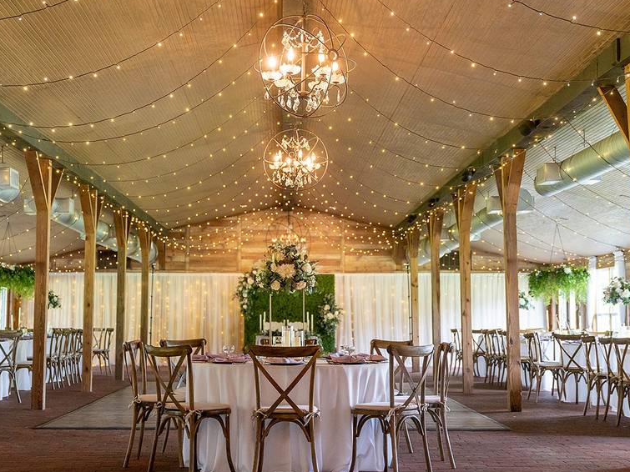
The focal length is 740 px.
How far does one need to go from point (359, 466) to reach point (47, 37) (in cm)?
505

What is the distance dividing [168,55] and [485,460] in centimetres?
562

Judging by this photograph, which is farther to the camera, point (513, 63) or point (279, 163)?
point (279, 163)

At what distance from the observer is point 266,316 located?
60.5 feet

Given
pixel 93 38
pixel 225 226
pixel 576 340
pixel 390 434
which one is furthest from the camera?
pixel 225 226

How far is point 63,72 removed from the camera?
819 centimetres

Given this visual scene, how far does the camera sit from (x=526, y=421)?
918cm

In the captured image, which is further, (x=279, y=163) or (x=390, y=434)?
(x=279, y=163)

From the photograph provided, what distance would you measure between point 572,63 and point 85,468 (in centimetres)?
610

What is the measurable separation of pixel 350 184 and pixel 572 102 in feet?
28.0

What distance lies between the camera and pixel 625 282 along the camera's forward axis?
13.9 metres

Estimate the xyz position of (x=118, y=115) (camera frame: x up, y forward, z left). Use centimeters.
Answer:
(161, 980, 261)

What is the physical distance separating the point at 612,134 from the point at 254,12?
4.55 meters

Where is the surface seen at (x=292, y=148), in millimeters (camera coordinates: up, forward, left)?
(1311, 11046, 337)

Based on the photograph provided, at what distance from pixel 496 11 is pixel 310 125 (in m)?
6.52

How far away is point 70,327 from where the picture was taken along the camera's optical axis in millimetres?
20350

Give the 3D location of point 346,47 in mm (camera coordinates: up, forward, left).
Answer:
(2341, 9240, -393)

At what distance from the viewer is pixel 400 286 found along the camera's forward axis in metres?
20.5

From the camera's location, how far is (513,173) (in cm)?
1033

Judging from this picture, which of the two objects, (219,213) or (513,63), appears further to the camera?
(219,213)

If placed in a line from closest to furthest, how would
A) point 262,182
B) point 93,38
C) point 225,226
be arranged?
point 93,38 < point 262,182 < point 225,226

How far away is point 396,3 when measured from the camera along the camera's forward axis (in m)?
7.56

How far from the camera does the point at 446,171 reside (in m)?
13.0
